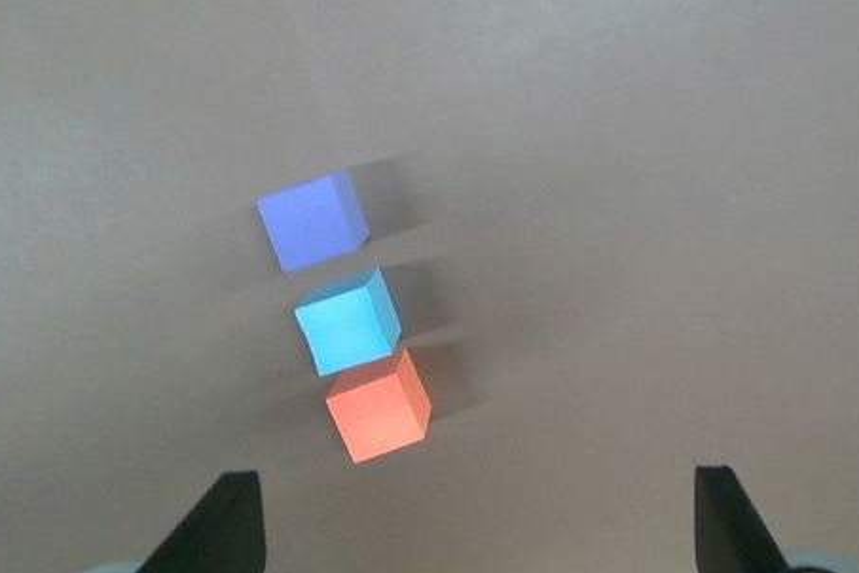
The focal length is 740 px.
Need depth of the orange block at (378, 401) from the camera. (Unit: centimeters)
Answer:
58.6 cm.
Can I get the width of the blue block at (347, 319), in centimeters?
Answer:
7.3 cm.
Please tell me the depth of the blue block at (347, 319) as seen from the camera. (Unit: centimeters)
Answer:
56.8 cm.
